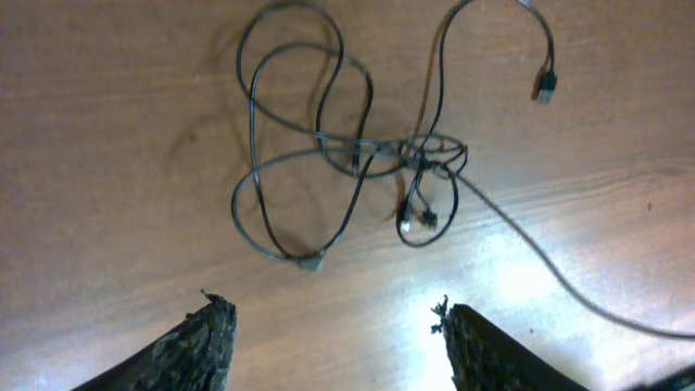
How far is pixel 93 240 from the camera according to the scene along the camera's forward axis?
27.6cm

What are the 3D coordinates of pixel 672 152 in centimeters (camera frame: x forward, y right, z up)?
(45.1, 41.9, 5.6)

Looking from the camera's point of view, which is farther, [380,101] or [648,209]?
[648,209]

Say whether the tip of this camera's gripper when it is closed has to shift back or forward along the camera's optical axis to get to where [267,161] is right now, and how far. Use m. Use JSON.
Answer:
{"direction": "forward", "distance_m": 0.210}

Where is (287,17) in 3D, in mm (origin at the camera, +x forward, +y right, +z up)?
(292, -51, 148)

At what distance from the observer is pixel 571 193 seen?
1.351ft

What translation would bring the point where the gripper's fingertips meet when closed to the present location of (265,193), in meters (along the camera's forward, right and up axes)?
(0.214, -0.072, 0.036)

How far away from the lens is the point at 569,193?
411mm

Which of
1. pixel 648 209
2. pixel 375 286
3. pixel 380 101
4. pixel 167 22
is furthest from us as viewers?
pixel 648 209

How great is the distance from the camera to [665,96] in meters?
0.431

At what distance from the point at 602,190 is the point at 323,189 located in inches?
13.68

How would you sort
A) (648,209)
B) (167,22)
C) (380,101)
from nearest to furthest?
(167,22) → (380,101) → (648,209)

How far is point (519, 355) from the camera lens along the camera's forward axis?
6.7 cm

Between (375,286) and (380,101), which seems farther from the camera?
(375,286)

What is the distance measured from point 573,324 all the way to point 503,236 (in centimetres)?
17.7

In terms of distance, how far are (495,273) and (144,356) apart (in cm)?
39.6

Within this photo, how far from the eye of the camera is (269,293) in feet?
1.065

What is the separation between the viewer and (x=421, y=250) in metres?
0.365

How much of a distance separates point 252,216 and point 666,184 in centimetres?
52.3

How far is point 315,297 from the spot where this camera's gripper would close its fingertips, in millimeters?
253

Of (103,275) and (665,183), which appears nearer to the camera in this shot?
(103,275)

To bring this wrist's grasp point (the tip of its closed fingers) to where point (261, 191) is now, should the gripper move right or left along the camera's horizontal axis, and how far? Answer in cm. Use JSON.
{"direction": "left", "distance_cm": 7.5}

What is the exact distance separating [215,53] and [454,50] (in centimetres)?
21.9

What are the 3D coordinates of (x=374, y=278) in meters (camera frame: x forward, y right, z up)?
(0.354, 0.026, -0.083)

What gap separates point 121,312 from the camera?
0.290m

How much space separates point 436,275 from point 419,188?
0.319 ft

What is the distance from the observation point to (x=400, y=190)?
0.346 m
